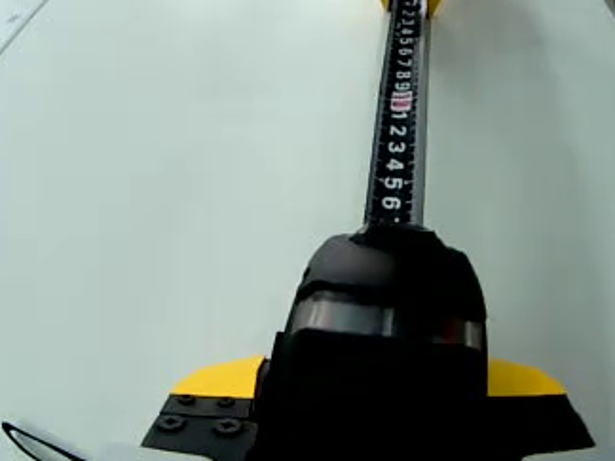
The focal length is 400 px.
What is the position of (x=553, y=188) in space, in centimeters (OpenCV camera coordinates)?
(12.0, -1.8, 17.0)

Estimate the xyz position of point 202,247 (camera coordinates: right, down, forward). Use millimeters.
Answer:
(-47, 8, 174)

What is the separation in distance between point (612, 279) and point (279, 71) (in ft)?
0.690

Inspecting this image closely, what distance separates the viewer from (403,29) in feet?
0.700

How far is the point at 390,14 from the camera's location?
8.81 inches

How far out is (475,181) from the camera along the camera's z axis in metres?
0.177

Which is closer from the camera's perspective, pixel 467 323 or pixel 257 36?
pixel 467 323

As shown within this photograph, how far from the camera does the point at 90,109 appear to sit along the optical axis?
22.3cm

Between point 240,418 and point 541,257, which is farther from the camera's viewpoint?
point 541,257

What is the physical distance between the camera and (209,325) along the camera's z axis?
6.25 inches

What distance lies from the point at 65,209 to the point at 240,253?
108 millimetres

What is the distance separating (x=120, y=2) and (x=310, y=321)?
0.343 meters

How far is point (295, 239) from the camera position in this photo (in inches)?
6.77

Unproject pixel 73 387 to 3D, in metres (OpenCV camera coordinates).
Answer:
(-0.109, 0.073, 0.149)

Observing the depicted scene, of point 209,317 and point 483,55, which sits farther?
point 483,55

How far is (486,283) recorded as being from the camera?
0.508ft

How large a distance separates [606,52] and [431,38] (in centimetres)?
14.3

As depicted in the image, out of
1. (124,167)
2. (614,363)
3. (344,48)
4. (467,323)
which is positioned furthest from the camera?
(344,48)

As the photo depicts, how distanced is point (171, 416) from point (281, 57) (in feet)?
0.671

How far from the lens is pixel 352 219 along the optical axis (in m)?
0.174

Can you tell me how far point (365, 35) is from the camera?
9.05 inches

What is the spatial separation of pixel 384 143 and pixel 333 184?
3.1cm

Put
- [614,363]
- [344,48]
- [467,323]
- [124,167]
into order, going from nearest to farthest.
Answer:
[467,323], [614,363], [124,167], [344,48]
